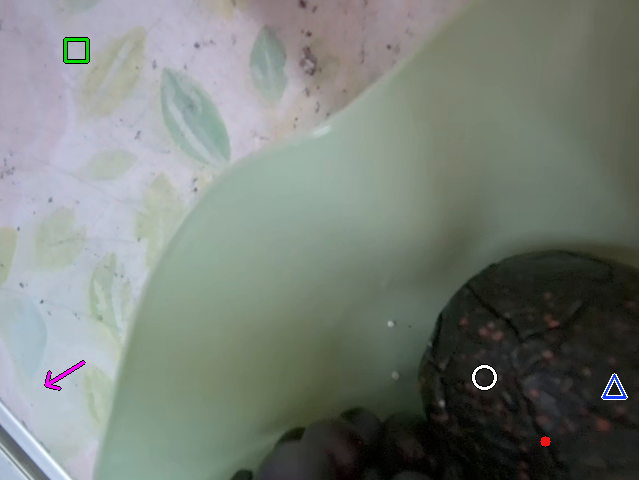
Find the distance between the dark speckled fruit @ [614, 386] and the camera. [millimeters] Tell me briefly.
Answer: 67mm from the camera.
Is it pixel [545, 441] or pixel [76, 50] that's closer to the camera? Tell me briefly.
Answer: Pixel [545, 441] is closest.
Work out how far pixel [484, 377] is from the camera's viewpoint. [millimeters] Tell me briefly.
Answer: Roughly 77mm.
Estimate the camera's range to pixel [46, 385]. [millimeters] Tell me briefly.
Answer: Depth: 168mm.
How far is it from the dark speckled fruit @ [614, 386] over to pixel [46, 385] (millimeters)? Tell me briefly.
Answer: Estimated: 208mm.
